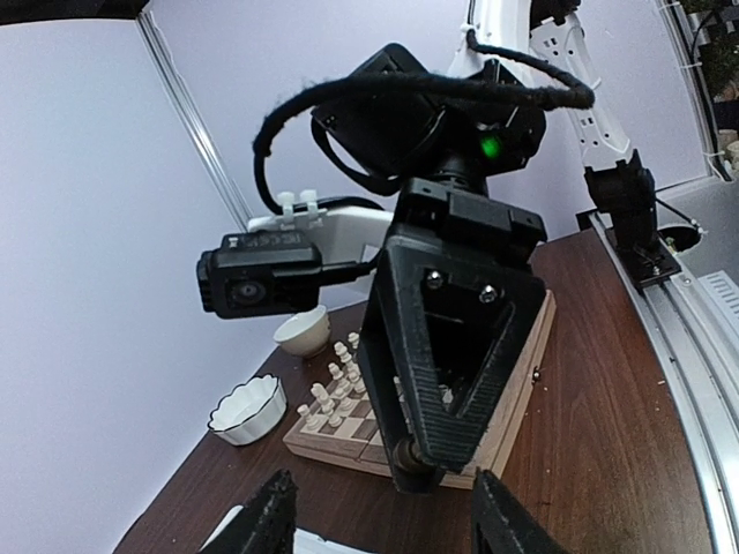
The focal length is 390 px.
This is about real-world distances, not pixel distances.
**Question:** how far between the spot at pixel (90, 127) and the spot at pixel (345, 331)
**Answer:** 69 cm

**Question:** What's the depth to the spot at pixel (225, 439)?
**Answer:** 53 cm

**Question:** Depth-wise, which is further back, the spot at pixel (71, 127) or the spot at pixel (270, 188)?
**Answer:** the spot at pixel (270, 188)

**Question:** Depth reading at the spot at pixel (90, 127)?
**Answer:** 60 cm

